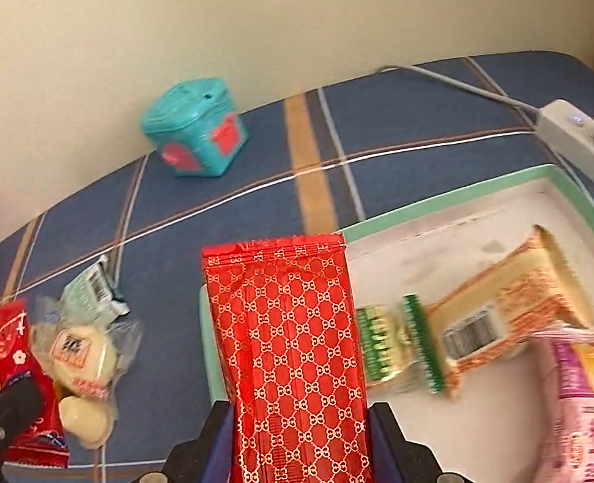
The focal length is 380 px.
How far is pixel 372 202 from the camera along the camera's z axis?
0.297 meters

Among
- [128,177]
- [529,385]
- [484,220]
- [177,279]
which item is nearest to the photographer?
[529,385]

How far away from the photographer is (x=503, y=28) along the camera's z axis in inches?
14.99

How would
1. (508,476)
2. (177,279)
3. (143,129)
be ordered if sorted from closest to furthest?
(508,476)
(177,279)
(143,129)

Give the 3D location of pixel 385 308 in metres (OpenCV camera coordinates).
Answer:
(0.052, 0.038, 0.215)

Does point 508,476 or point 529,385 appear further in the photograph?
point 529,385

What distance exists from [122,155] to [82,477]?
39.3 centimetres

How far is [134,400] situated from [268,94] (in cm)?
36.7

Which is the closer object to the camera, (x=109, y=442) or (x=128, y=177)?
(x=109, y=442)

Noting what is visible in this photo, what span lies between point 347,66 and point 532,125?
0.727ft

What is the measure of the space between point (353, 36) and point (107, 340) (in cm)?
40.5

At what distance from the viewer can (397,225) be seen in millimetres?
260

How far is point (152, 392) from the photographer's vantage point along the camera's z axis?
254 millimetres

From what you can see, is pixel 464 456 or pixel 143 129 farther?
pixel 143 129

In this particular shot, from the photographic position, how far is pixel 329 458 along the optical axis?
0.101 m

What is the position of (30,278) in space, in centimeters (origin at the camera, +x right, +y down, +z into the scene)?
(-34.5, 3.1, 39.9)

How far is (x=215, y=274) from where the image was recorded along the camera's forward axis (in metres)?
0.140

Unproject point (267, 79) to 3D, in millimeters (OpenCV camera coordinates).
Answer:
(-35, -197, 425)

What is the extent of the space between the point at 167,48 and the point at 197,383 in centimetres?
35.8

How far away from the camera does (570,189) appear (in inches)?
9.07

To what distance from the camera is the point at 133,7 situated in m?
0.325

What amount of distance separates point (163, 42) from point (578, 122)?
42.9cm

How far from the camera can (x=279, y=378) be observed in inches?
4.55
